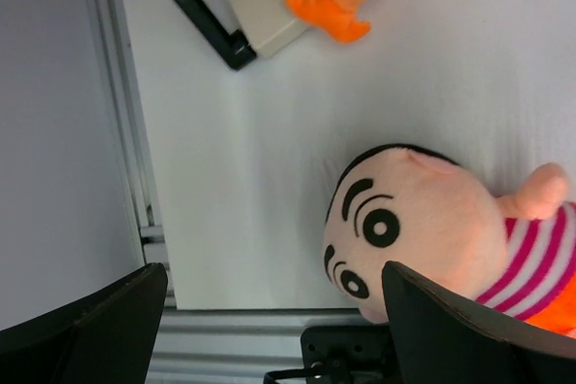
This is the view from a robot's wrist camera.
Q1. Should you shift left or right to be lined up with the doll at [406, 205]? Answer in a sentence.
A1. With the gripper as reference, the doll at [406, 205] sits to the right.

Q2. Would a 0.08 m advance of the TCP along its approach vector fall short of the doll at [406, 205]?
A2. No

